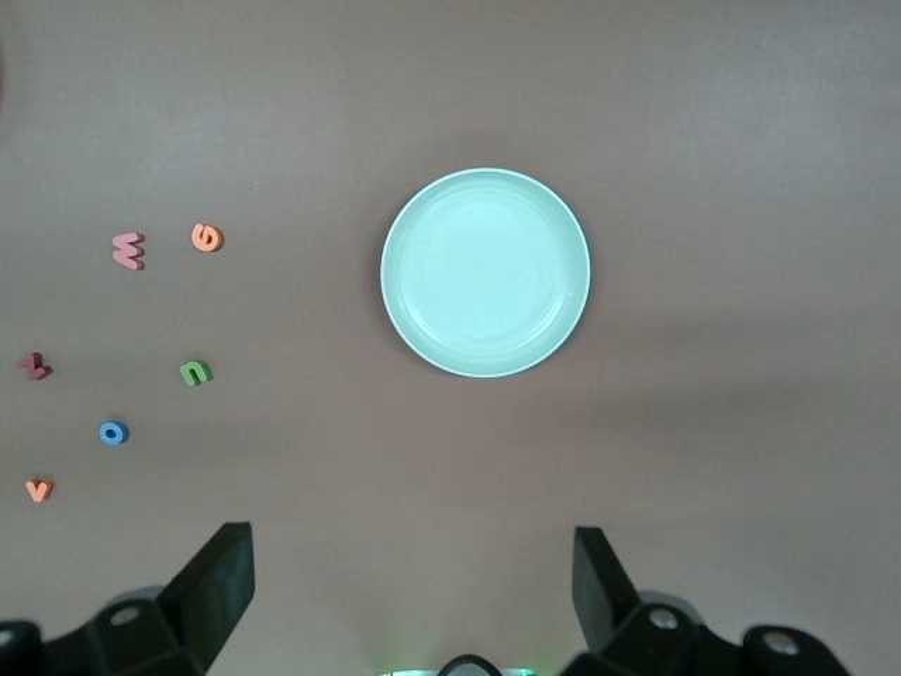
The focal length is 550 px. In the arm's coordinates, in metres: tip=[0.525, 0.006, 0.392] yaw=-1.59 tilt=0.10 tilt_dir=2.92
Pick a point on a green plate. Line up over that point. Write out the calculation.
Green plate: at (484, 272)
Going straight down, the gripper lands at: (446, 318)
Offset right in the picture ≈ 0.038 m
Offset up in the picture ≈ 0.046 m
Picture right, in the arm's axes = (cos(yaw), sin(yaw)) = (cos(-1.59), sin(-1.59)) = (-0.019, -1.000)
Picture up, in the arm's axes = (-sin(yaw), cos(yaw)) = (1.000, -0.019)
Move = offset right · picture right + offset up · picture up = 0.038 · (-0.019, -1.000) + 0.046 · (1.000, -0.019) = (0.045, -0.039) m
New position = tip + move = (0.525, 0.006) + (0.045, -0.039) = (0.570, -0.033) m
Length of the move = √(0.045² + (-0.039)²) = 0.060 m
Lined up to begin with (within 0.02 m)? 0.060 ≥ 0.02, so no
